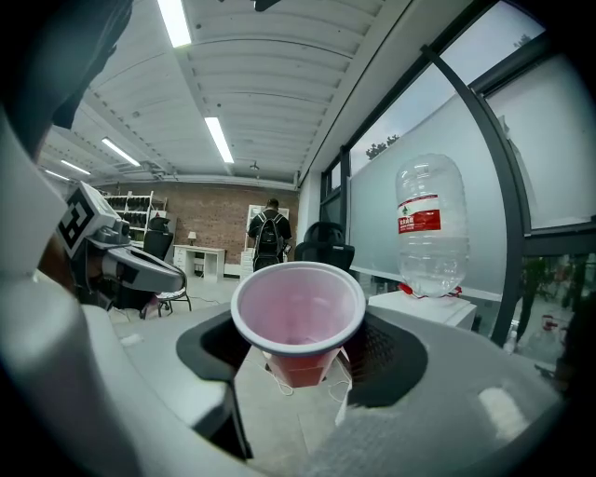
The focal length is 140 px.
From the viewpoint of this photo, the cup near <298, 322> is 4.1 in away.
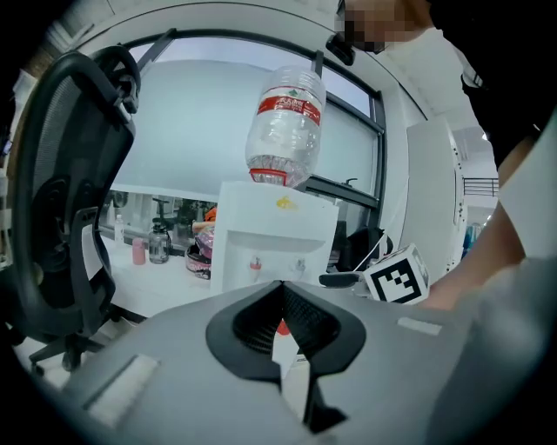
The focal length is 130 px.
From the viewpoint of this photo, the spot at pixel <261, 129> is 12.4 in away.
